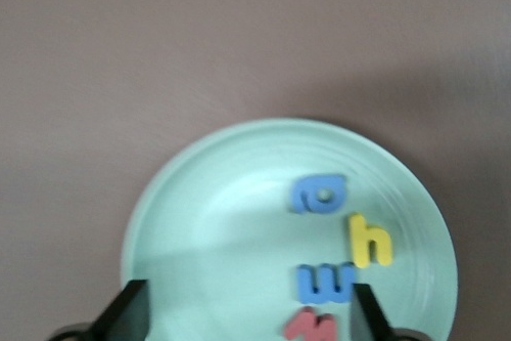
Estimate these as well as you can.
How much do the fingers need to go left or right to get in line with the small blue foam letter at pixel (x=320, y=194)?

right: 3.9 centimetres

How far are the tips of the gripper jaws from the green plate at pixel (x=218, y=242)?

10.3 centimetres

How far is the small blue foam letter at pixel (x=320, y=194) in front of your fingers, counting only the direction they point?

9.2 centimetres

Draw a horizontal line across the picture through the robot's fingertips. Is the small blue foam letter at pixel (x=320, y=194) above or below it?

above

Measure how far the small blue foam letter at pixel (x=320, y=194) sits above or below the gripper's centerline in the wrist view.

up: 3.1 centimetres

